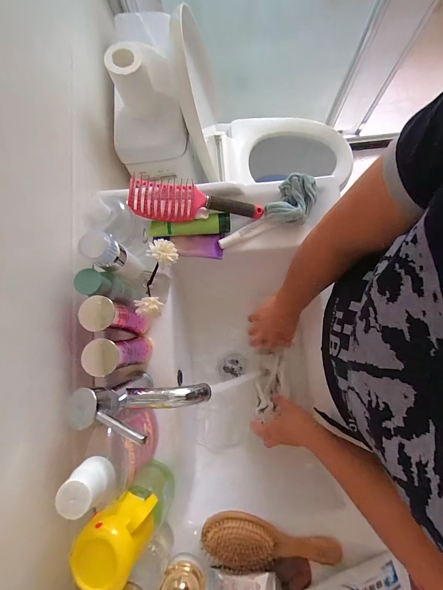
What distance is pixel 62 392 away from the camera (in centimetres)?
40.6

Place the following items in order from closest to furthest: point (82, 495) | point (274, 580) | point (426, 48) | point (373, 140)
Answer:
point (82, 495), point (274, 580), point (426, 48), point (373, 140)

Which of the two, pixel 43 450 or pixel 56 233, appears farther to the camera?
pixel 56 233

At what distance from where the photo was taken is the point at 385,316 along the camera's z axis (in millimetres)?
200

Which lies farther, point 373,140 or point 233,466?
point 373,140

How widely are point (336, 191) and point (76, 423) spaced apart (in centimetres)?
56.6

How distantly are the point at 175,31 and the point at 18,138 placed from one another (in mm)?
451

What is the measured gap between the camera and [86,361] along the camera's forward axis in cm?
35.7

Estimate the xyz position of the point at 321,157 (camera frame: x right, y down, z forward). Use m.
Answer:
(0.370, -0.509, 0.980)

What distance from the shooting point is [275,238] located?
1.757 feet

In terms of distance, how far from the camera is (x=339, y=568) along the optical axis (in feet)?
1.412

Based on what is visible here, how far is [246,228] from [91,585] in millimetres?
523

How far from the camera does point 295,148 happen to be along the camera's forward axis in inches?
38.61

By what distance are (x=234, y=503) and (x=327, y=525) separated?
0.521 ft

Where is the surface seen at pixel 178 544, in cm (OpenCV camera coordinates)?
(-6.8, 40.5, 46.7)

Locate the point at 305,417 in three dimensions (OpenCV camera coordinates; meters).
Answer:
(0.146, 0.206, 0.468)

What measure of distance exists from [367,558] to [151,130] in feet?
2.808

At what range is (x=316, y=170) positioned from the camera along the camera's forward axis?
1.009m

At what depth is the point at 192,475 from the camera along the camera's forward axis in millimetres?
544

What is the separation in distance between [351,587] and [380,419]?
391 millimetres

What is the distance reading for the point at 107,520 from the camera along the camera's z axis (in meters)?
0.334

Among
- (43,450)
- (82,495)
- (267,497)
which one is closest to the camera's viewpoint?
(82,495)

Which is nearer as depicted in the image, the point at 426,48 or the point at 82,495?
the point at 82,495
